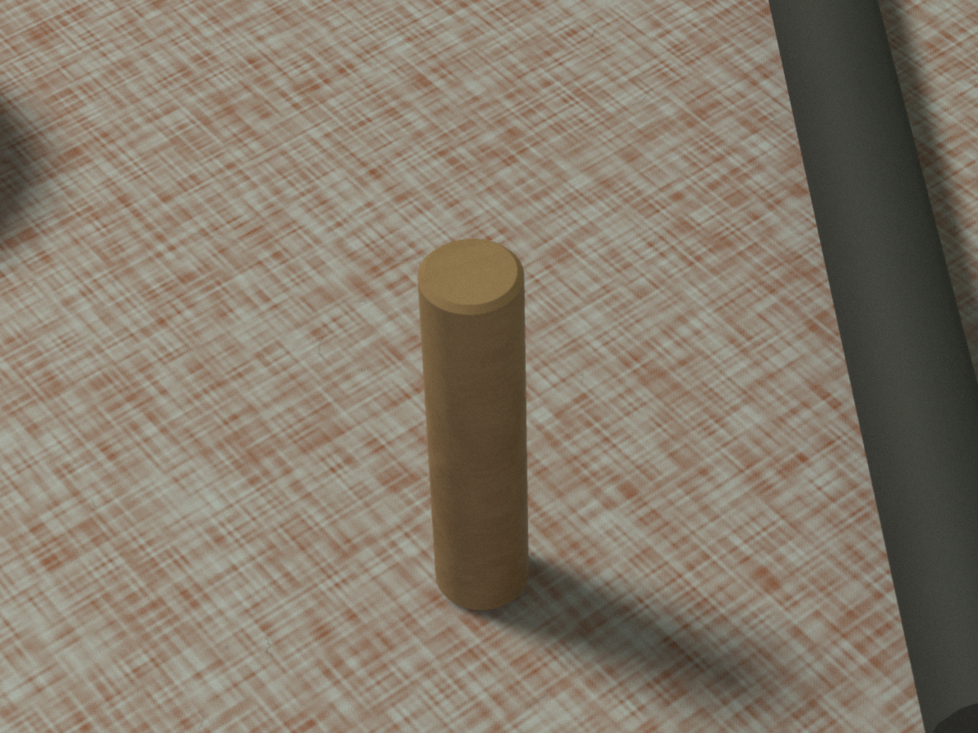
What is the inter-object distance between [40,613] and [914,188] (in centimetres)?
20.1

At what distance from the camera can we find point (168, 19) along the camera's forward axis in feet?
1.976

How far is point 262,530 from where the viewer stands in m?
0.494

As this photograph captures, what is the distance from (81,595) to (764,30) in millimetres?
222

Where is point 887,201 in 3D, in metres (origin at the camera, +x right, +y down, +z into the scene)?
(0.083, -0.034, 0.517)

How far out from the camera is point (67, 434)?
1.681 ft

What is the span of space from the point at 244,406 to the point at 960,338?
147mm

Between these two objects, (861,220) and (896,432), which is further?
(861,220)

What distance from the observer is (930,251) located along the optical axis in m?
0.510

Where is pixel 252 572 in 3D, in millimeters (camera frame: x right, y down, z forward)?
(-46, 40, 487)

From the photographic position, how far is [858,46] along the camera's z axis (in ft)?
1.808

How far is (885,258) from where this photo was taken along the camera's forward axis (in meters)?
0.506

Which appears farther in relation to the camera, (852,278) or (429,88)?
(429,88)

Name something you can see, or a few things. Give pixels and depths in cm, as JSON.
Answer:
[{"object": "cylinder", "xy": [476, 419], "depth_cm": 43.7}]

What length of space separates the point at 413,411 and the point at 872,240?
0.331 ft

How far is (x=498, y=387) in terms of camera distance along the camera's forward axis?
0.432m

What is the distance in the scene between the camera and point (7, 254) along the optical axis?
548 millimetres

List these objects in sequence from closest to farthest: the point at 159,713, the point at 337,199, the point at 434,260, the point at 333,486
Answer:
the point at 434,260 < the point at 159,713 < the point at 333,486 < the point at 337,199
